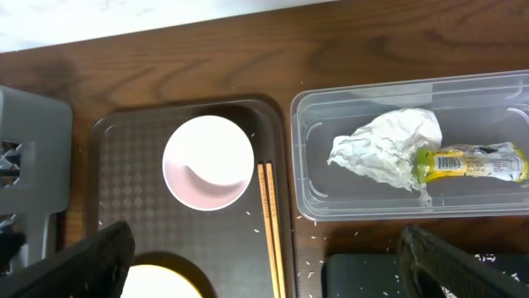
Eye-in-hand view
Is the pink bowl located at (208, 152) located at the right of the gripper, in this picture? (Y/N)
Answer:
N
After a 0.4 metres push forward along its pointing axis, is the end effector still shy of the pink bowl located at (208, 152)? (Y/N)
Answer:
N
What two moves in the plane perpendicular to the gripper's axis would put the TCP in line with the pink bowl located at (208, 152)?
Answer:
0.077 metres to the left, 0.092 metres down
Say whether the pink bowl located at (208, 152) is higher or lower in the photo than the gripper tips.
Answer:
higher
